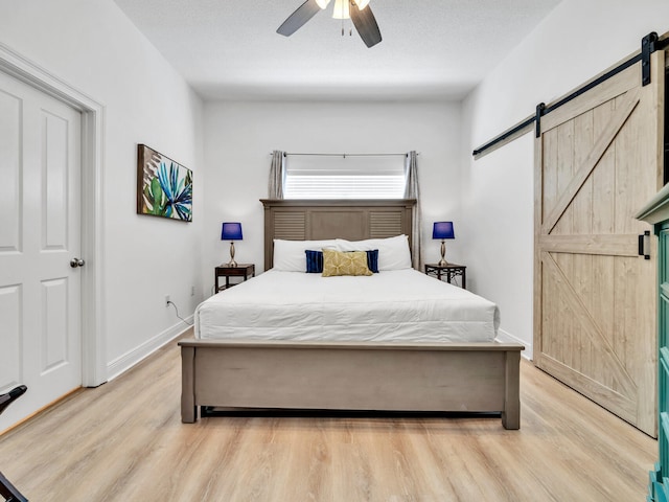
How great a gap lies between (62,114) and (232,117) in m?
2.59

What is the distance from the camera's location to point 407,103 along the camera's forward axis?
15.7ft

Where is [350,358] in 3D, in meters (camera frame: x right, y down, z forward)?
(0.09, 0.58, 2.02)

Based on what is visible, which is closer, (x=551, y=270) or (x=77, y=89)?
(x=77, y=89)

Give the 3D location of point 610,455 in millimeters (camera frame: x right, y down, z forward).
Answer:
(1318, 974, 1776)

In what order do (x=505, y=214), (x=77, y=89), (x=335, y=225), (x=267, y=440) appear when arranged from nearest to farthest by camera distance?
(x=267, y=440), (x=77, y=89), (x=505, y=214), (x=335, y=225)

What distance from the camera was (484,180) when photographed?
164 inches

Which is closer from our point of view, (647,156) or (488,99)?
(647,156)

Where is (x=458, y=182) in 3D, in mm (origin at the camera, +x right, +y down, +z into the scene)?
(1625, -898, 4891)

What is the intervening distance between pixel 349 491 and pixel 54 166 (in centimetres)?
249

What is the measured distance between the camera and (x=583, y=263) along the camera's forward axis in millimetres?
2516

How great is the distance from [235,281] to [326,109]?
8.21ft

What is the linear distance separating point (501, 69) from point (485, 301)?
9.10 feet

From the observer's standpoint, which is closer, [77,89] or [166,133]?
[77,89]

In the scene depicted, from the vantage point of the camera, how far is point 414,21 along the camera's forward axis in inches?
119

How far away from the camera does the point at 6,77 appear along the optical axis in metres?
1.96

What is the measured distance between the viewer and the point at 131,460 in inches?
68.1

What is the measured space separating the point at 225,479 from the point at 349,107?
4334mm

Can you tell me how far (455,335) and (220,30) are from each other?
9.99 ft

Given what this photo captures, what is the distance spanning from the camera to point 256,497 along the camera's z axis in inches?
58.6

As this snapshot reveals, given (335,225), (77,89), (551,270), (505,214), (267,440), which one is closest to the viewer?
(267,440)

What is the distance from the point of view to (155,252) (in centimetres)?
346

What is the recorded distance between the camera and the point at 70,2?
7.61ft
